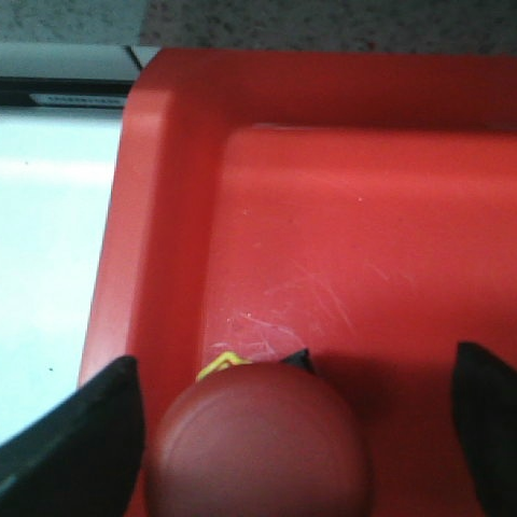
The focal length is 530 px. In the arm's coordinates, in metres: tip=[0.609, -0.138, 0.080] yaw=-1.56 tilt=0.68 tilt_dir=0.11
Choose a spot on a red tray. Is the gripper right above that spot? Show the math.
Red tray: at (373, 212)
Spot straight below the gripper: (305, 391)
Offset right in the image ≈ 0.021 m
Offset up in the image ≈ 0.059 m
Image right, in the arm's axes = (cos(yaw), sin(yaw)) = (cos(-1.56), sin(-1.56)) = (0.011, -1.000)
Image up, in the arm's axes = (-sin(yaw), cos(yaw)) = (1.000, 0.011)
Move = offset right · image right + offset up · image up = 0.021 · (0.011, -1.000) + 0.059 · (1.000, 0.011) = (0.059, -0.020) m
Target = tip + move = (0.609, -0.138) + (0.059, -0.020) = (0.668, -0.158) m
Distance to move = √(0.059² + (-0.020)²) = 0.062 m
Lined up (within 0.02 m)? 0.062 ≥ 0.02, so no
